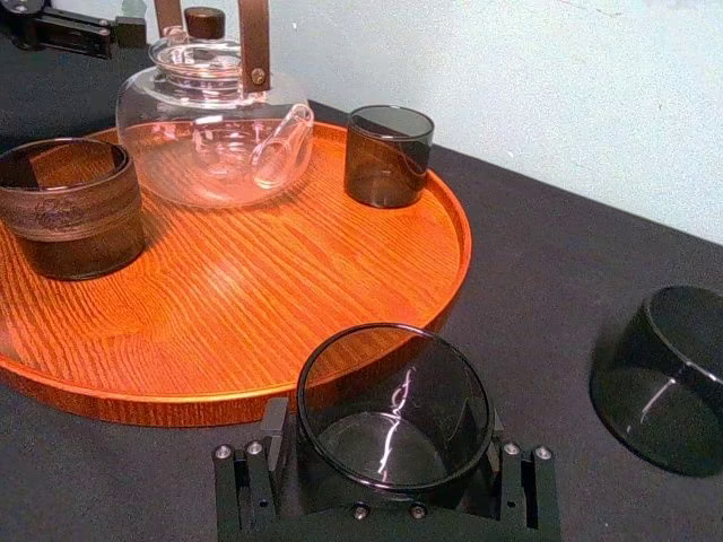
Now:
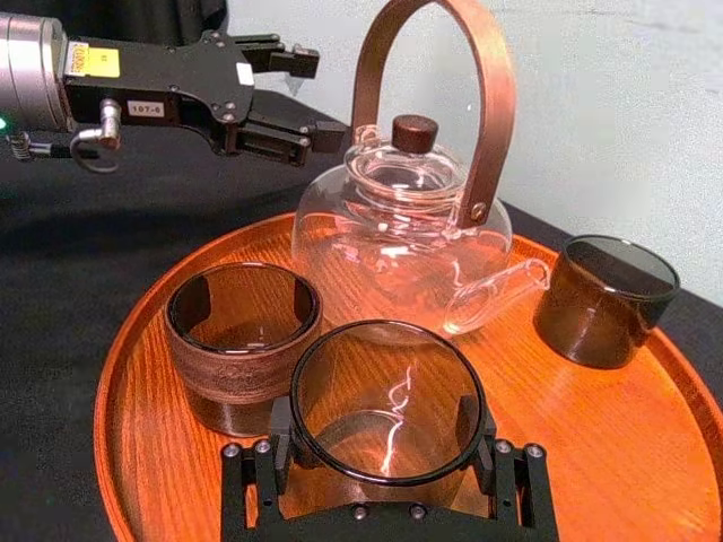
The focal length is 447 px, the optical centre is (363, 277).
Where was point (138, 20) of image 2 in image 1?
out of view
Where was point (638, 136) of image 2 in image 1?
[424, 32]
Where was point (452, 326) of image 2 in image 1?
[262, 182]
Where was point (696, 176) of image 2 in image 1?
[467, 61]
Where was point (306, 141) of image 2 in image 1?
[106, 32]
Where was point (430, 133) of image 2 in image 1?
[217, 19]
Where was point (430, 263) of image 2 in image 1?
[233, 128]
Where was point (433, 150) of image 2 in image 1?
[225, 36]
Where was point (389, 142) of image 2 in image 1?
[187, 33]
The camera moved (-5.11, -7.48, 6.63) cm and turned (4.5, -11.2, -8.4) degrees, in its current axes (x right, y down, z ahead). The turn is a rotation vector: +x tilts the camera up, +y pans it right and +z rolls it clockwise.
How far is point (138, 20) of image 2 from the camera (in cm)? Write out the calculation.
Match in image 1: out of view, so can't triangulate
Estimated depth: about 79.4 cm
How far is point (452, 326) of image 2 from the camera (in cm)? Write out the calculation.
Match in image 1: (262, 182)
Lens distortion: small
Corrected for the turn = (262, 182) rotated by (-4.5, 11.2, 8.4) degrees = (363, 213)
Shift in y = 213 - 326 = -113 px
Pixels from centre = 213 - 277 = -64 px
Depth = (focal length * move down - pixels from centre * move ahead) / shift = (447 * (-7.48) - (-64) * 6.63) / (-113) = (-3343.56 - (-424.32)) / (-113) = -2919.24 / (-113) = 25.8 cm
